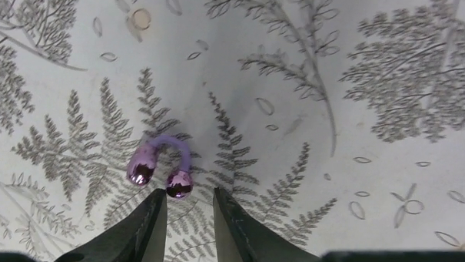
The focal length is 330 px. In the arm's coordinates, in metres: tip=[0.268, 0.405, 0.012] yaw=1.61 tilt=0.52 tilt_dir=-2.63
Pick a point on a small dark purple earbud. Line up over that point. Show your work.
Small dark purple earbud: pixel (141, 165)
Where the gripper would land: (189, 196)
Error right in the image ≈ -0.020 m
Error up in the image ≈ 0.015 m
Image right, in the arm's axes = (cos(yaw), sin(yaw)) = (cos(1.61), sin(1.61)) = (-0.039, 0.999)
Image up, in the arm's axes = (-sin(yaw), cos(yaw)) = (-0.999, -0.039)
Move = error right × image right + error up × image up = -0.020 × (-0.039, 0.999) + 0.015 × (-0.999, -0.039) = (-0.014, -0.021) m
Target = tip + move = (0.268, 0.405) + (-0.014, -0.021) = (0.254, 0.384) m
Distance to move = √((-0.014)² + (-0.021)²) = 0.025 m
Lined up before moving (within 0.02 m)? 0.025 ≥ 0.02, so no
